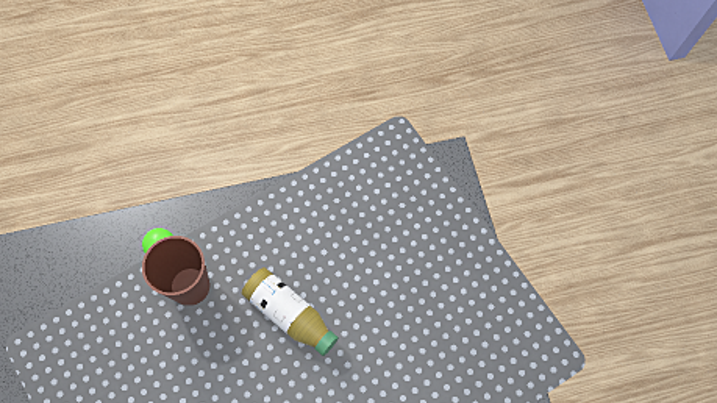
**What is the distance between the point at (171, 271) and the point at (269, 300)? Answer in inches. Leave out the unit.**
5.5

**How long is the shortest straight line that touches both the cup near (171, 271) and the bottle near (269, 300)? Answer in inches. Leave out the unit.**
1.7

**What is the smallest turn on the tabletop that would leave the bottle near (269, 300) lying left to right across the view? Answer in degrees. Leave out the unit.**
40

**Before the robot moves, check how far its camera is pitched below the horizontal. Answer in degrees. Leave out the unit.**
67

